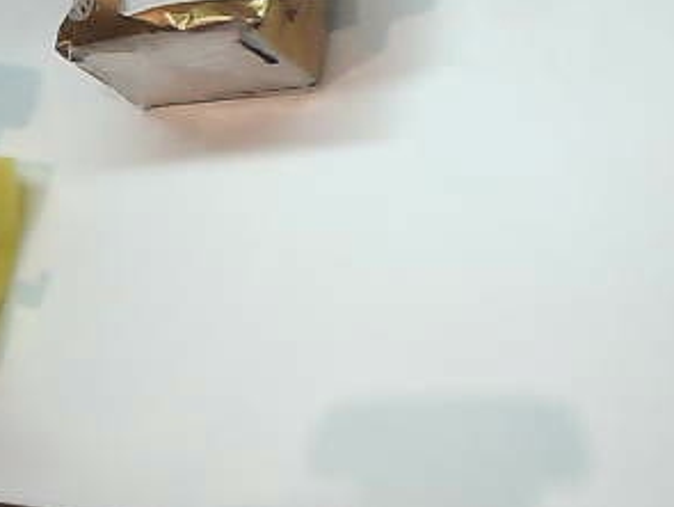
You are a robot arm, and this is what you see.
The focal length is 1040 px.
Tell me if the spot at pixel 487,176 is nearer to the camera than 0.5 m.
Yes

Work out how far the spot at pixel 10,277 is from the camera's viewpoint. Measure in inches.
19.5

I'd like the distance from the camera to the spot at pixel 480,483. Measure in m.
0.332

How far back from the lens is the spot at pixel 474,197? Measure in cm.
36.2

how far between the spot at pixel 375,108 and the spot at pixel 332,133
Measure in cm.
2.0

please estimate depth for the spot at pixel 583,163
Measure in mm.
342

